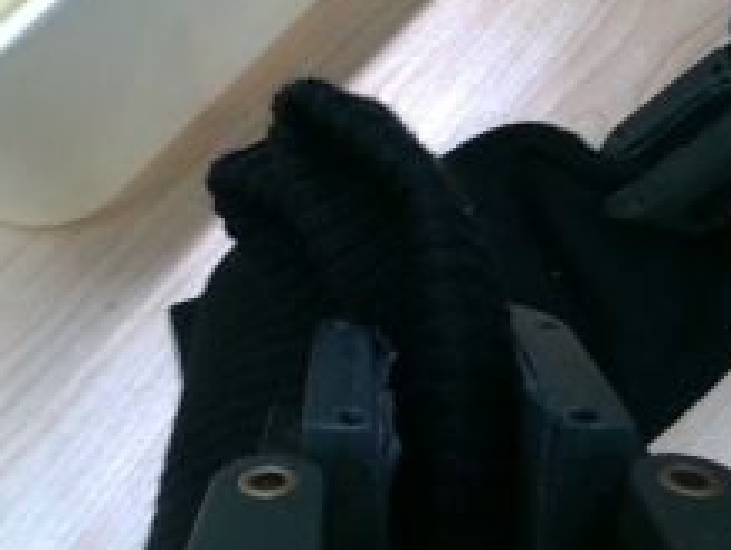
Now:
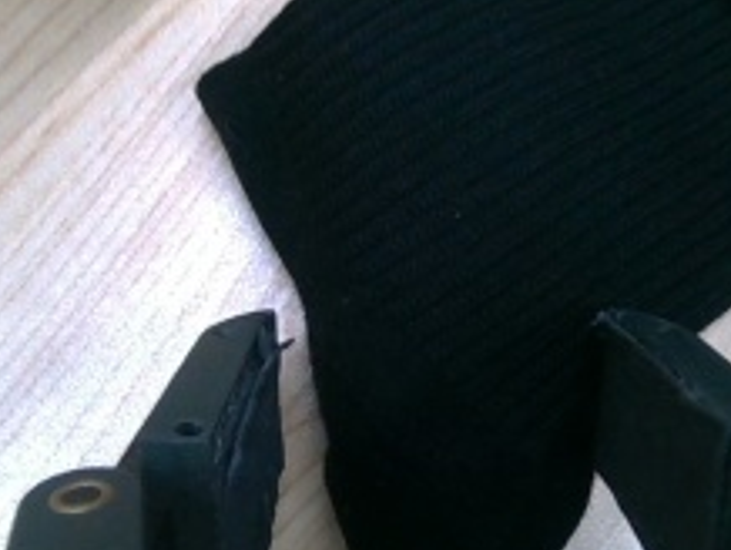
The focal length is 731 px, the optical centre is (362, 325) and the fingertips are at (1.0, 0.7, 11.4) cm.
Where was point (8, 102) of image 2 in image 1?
[61, 356]
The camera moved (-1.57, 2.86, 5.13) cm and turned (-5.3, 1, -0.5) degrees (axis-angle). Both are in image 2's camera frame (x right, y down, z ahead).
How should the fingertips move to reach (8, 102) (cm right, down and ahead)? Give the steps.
Same point in image 1: (61, 356)
Lens distortion: small
Corrected for the turn = (61, 356) rotated by (5.3, -1, 0.5) degrees = (46, 286)
Parallax in y = 286 - 102 = 184 px
Pixels from centre = 286 - 325 = -39 px
Depth = (focal length * move down - pixels from centre * move ahead) / parallax = (731 * 2.86 - (-39) * 5.13) / 184 = (2090.66 - (-200.07)) / 184 = 2290.73 / 184 = 12.4 cm
Right of the camera = (x - centre x) * depth / focal length = (8 - 362) * 12.4 / 731 = -6.0 cm
Down from the camera = (y - centre y) * depth / focal length = (102 - 325) * 12.4 / 731 = -3.8 cm
Offset = (right, down, depth) - fingertips = (-6.0, -3.8, 12.4) - (1.0, 0.7, 11.4) = (-7.0, -4.5, 1.0) cm
Is that point where the fingertips would close? no
